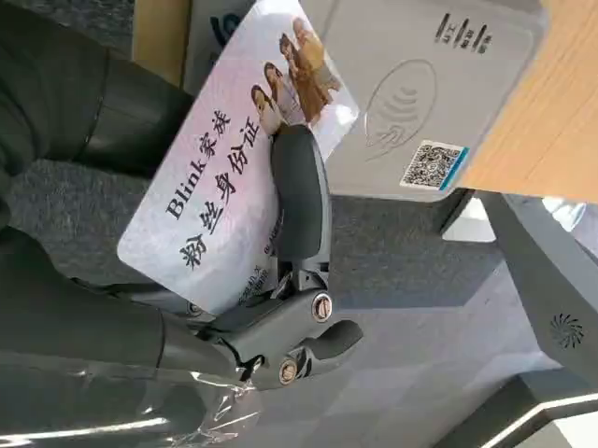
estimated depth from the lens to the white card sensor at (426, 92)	148 mm
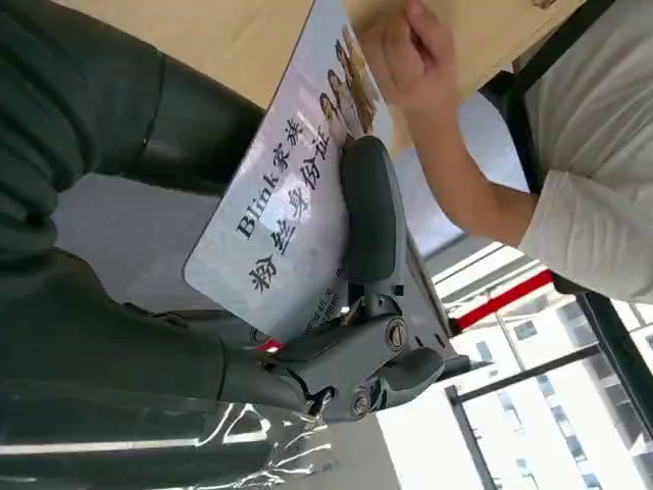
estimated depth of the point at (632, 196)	584 mm
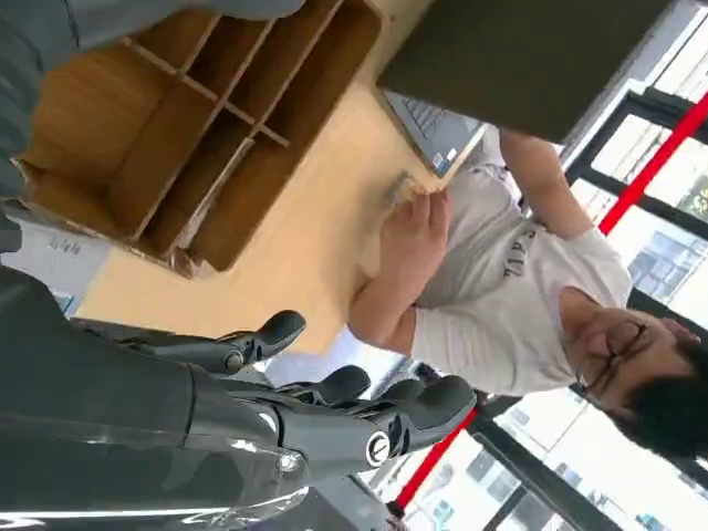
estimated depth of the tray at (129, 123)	311 mm
